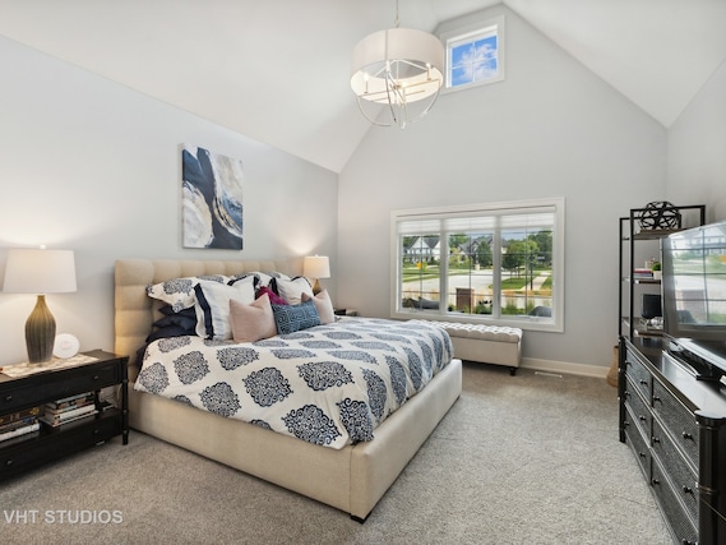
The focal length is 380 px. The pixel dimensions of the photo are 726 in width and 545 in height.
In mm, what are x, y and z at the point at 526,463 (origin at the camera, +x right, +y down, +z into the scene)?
(1011, 1189, 2392)

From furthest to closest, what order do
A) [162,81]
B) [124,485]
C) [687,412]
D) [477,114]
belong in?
[477,114], [162,81], [124,485], [687,412]

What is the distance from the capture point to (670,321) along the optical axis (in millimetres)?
2286

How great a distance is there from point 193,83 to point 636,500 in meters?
4.25

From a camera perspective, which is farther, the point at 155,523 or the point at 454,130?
the point at 454,130

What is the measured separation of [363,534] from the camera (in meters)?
1.75

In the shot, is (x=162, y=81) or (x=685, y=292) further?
(x=162, y=81)

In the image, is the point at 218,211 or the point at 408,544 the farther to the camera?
the point at 218,211

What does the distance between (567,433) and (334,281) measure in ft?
11.8

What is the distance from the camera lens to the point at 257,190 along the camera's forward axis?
4.23m

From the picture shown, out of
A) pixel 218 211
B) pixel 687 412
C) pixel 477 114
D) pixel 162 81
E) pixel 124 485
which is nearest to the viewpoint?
pixel 687 412

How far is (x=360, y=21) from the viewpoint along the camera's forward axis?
3.91 metres

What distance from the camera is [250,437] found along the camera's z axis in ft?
7.04

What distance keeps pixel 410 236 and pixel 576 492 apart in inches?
144

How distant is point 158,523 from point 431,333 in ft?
7.05

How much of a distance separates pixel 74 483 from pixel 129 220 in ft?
6.16

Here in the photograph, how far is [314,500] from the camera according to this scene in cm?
198

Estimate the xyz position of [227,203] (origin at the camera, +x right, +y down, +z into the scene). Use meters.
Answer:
(-1.38, -0.70, 3.82)

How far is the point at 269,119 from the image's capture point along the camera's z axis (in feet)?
13.5

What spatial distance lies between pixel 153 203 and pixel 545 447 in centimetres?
355

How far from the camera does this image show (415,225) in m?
5.22

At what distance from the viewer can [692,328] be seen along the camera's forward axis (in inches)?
79.5

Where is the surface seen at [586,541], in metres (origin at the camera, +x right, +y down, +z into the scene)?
(1.00, 1.21, 1.74)
